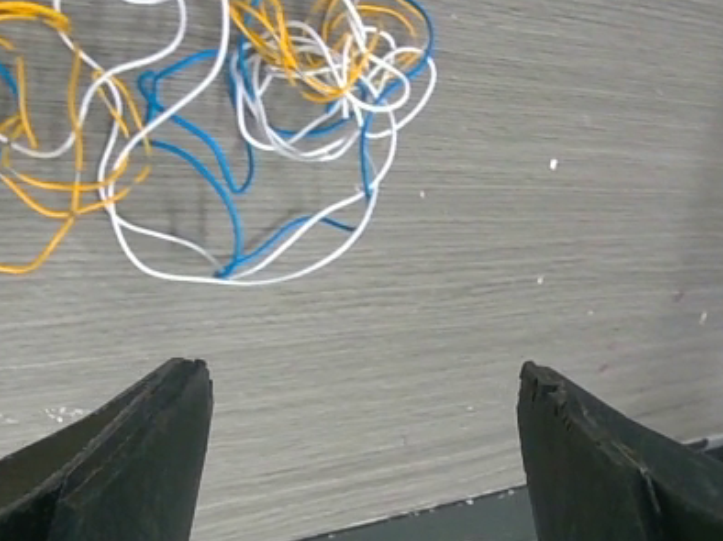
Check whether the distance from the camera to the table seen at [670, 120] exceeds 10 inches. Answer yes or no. Yes.
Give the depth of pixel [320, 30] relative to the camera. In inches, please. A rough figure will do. Roughly 11 inches from the viewpoint.
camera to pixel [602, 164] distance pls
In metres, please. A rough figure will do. I'd estimate 0.38 metres.
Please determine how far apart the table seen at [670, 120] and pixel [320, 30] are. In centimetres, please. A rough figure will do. Straight line: 22 centimetres.
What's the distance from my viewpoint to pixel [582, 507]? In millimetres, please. About 103 millimetres.
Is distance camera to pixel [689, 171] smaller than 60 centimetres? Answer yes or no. Yes.
